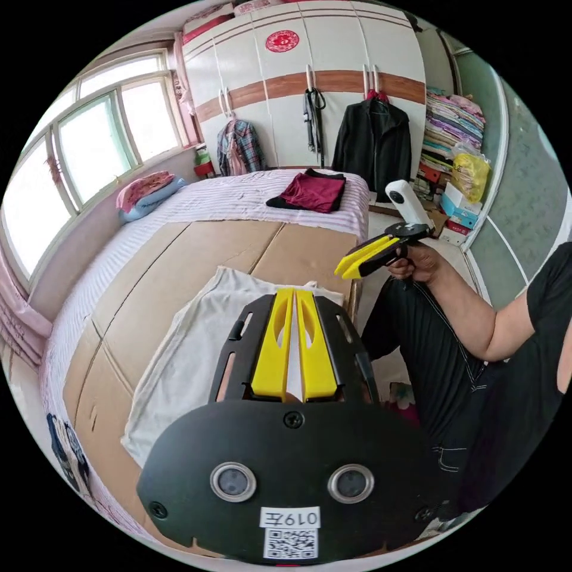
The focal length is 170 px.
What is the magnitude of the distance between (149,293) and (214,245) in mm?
421

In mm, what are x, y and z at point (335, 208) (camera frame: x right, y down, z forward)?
(272, -479, 889)

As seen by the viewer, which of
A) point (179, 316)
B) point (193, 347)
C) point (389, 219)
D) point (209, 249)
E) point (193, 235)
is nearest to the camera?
point (193, 347)

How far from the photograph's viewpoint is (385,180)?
173.5 centimetres

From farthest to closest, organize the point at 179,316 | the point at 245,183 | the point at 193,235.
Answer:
the point at 245,183, the point at 193,235, the point at 179,316

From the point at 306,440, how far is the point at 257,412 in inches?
0.76

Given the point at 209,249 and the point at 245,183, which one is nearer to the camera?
the point at 209,249

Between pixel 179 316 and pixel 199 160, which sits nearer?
pixel 179 316

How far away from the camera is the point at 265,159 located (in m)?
2.253

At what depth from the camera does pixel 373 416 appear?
0.045 m

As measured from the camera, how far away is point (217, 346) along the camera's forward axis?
46.5cm

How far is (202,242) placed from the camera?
845mm

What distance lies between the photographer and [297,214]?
0.935 meters

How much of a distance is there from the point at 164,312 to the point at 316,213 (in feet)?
3.038

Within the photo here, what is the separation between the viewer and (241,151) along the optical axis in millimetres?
2039

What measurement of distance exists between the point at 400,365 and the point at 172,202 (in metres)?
2.912

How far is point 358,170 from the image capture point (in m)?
1.803

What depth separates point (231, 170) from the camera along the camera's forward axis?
7.486 feet

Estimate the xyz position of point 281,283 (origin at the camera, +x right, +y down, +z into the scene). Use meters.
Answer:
(-0.025, -0.026, 0.597)

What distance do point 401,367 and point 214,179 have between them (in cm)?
289.9

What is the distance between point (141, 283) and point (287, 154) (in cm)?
267.1

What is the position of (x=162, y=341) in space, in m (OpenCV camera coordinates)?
(-0.452, 0.184, 0.486)

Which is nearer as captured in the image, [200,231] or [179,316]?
[179,316]
